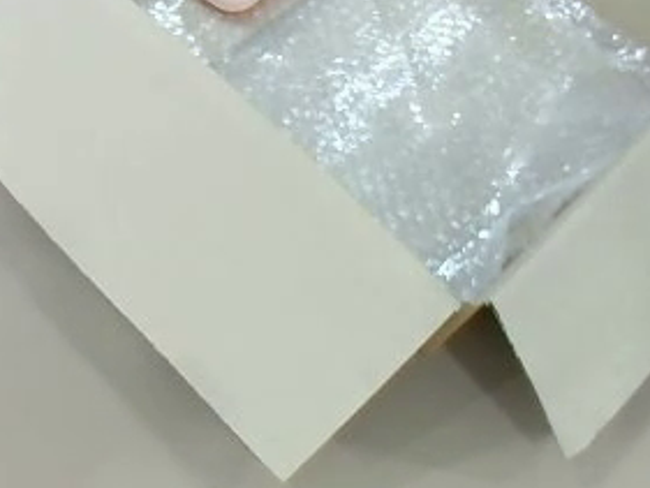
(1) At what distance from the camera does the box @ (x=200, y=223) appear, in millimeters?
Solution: About 423 mm
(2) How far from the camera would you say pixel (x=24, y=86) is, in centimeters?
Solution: About 45.2 cm
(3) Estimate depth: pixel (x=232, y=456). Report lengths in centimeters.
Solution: About 45.4 cm
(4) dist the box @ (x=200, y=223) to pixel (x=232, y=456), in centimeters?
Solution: About 13.4 cm
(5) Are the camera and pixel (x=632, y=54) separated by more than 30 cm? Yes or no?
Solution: Yes
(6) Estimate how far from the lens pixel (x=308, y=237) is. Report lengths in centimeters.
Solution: About 40.6 cm
